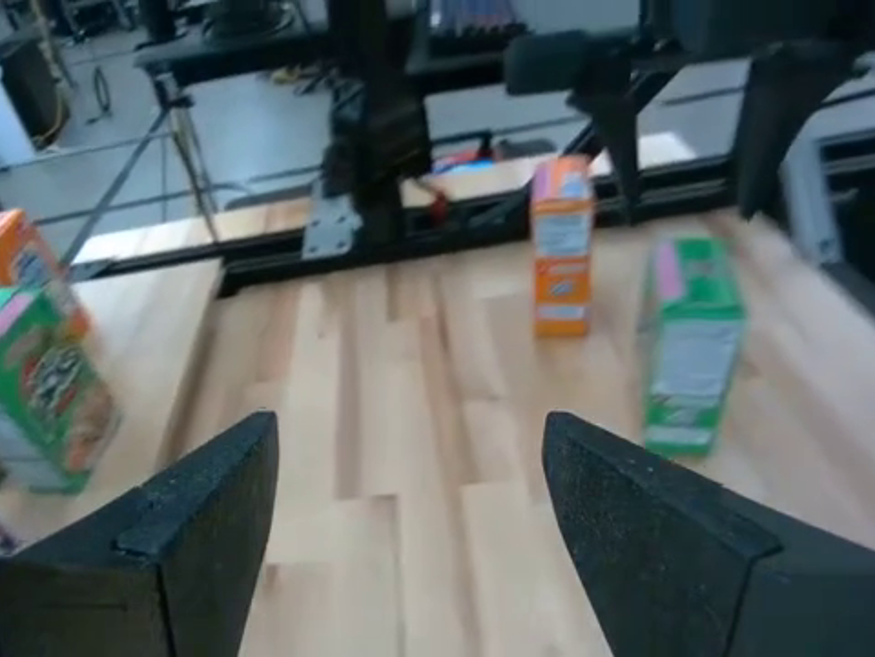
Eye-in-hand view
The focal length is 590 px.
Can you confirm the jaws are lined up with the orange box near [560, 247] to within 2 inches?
No

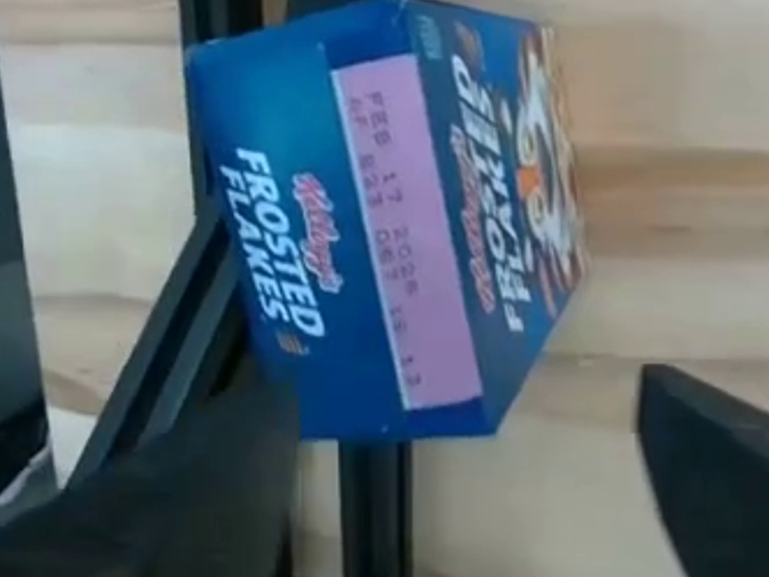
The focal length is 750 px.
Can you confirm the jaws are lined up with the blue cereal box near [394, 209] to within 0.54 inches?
No

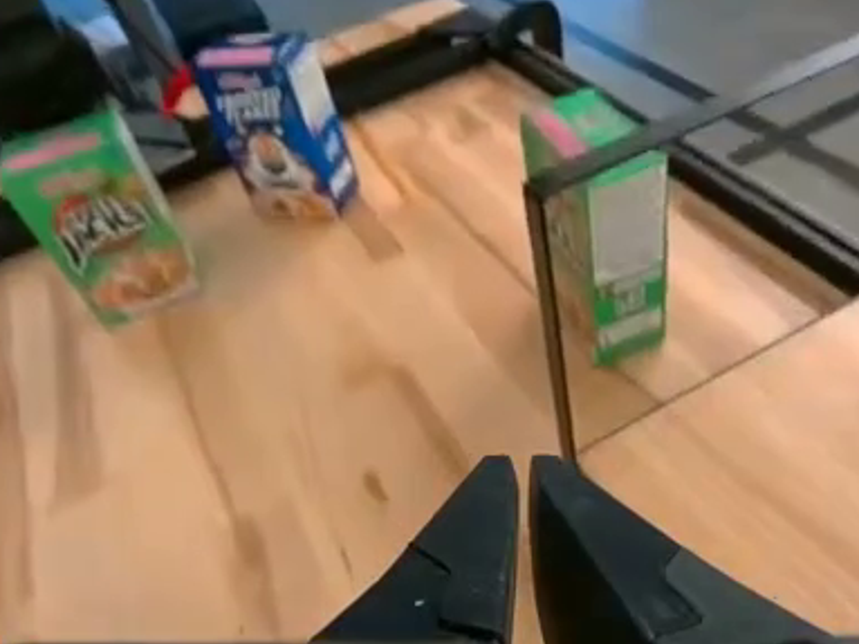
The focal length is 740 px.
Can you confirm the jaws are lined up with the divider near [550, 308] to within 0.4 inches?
No

